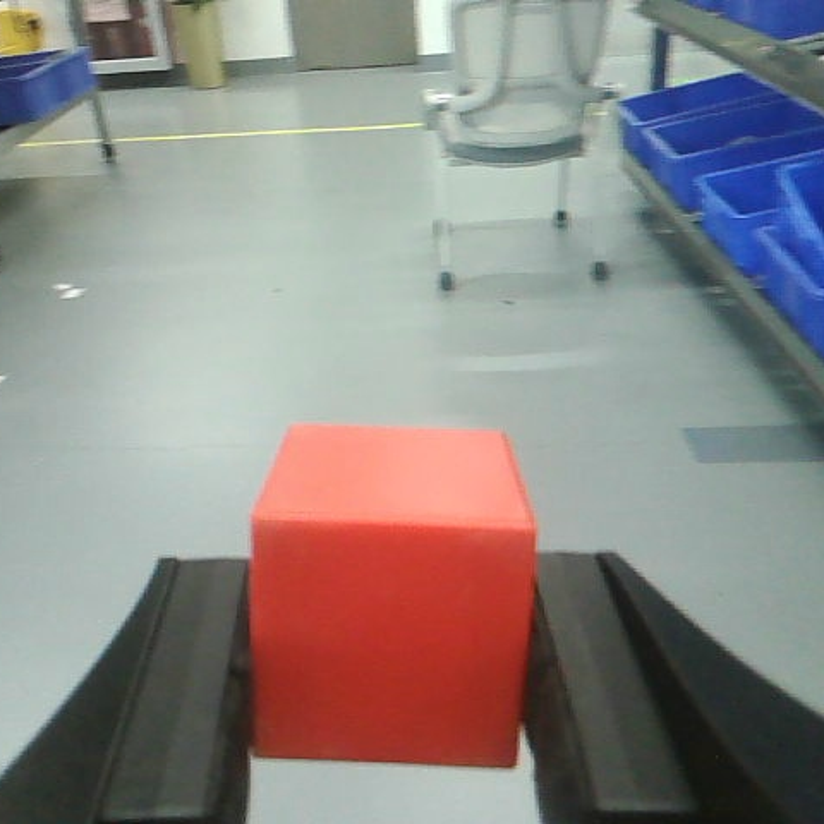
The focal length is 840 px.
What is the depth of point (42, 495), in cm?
181.1
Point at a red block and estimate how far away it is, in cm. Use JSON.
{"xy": [392, 574], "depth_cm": 10.5}
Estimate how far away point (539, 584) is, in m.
0.109
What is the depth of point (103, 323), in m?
2.525
